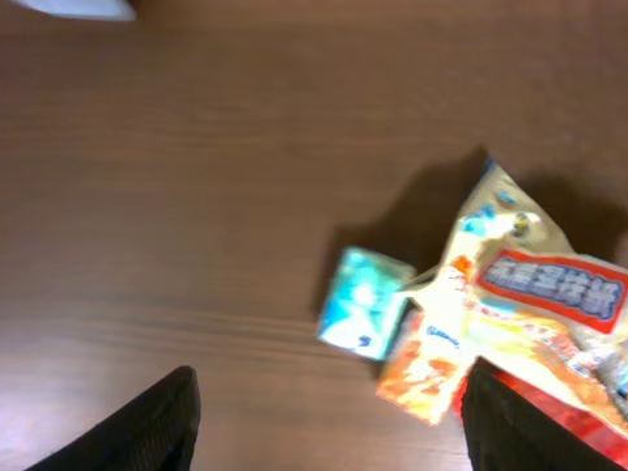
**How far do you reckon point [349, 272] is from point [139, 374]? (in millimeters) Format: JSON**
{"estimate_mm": 212}

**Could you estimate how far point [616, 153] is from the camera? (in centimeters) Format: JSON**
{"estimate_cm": 30.5}

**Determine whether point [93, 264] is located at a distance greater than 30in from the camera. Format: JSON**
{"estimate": false}

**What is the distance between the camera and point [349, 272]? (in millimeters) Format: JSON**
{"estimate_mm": 313}

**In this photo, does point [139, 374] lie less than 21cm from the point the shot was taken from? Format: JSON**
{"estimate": false}

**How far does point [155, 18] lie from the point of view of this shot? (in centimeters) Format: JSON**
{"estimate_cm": 34.7}

